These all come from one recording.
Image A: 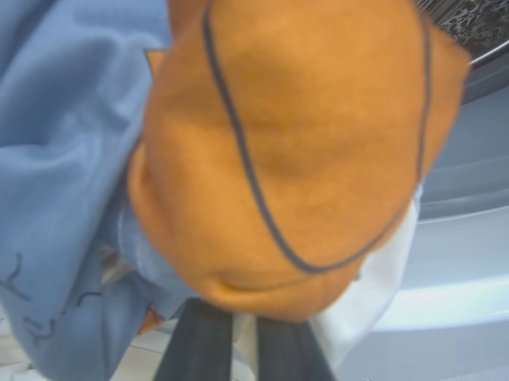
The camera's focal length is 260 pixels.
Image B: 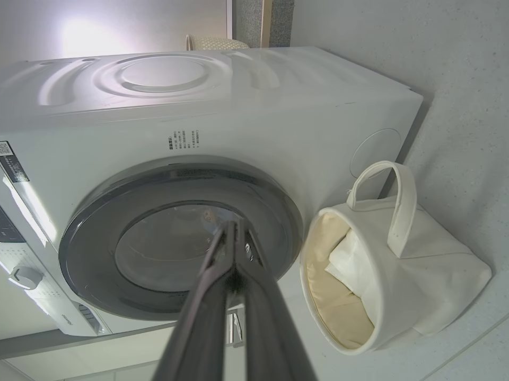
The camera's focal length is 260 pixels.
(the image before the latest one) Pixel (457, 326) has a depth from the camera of 13.5 centimeters.
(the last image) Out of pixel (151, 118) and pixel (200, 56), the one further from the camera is pixel (200, 56).
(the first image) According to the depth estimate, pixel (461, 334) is 14.4 centimeters from the camera.
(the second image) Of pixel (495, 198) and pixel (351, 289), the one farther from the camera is pixel (351, 289).
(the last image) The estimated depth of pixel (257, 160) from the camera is 45.0 centimeters.
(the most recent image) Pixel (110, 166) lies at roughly 38.1 centimeters from the camera.
